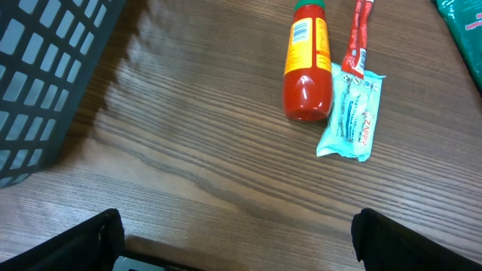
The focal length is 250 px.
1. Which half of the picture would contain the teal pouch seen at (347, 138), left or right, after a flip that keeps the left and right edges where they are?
right
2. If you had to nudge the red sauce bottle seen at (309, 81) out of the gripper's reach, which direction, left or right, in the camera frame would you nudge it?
right
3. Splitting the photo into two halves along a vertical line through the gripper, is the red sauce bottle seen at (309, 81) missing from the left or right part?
left
